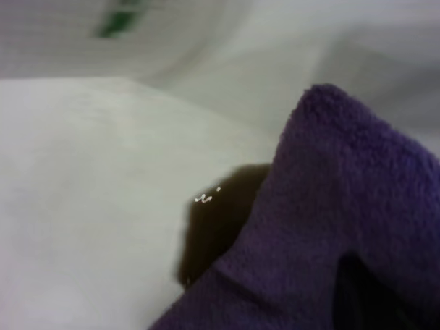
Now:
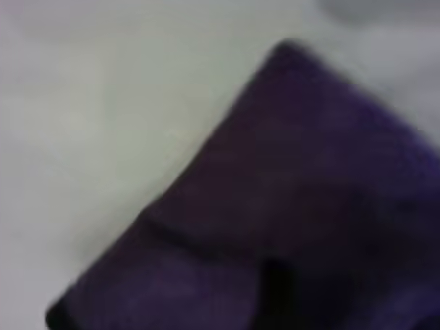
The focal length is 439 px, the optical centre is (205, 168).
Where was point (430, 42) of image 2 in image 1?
out of view
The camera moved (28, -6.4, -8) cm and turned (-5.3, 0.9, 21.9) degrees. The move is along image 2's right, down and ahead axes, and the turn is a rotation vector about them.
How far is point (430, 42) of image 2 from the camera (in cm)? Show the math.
Match in image 1: out of view, so can't triangulate
Estimated depth ≈ 11.7 cm
